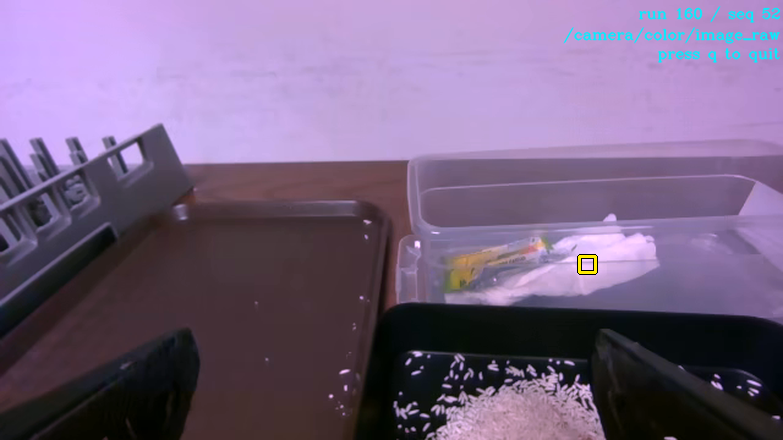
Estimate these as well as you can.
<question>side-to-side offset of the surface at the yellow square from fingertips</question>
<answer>6.4 in to the right, more or less.</answer>
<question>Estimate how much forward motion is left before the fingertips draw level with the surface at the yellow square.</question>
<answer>Roughly 8.2 in ahead of the tips.</answer>
